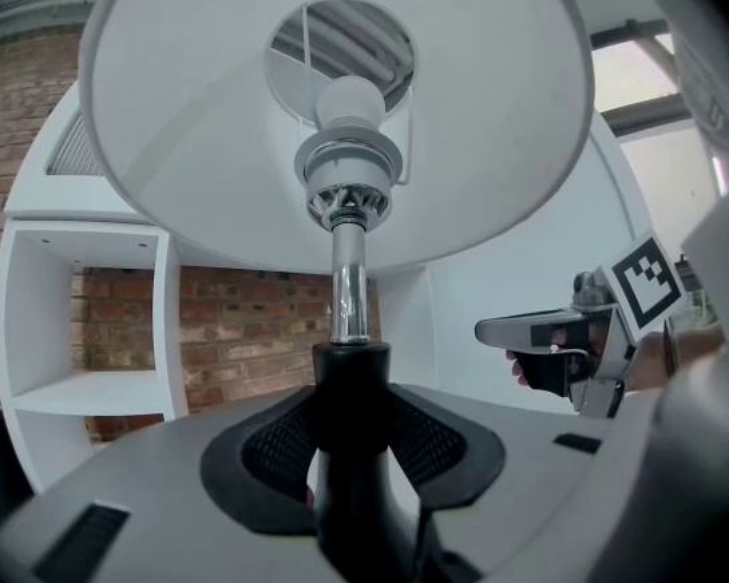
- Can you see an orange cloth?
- no
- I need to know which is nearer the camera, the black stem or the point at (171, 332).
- the black stem
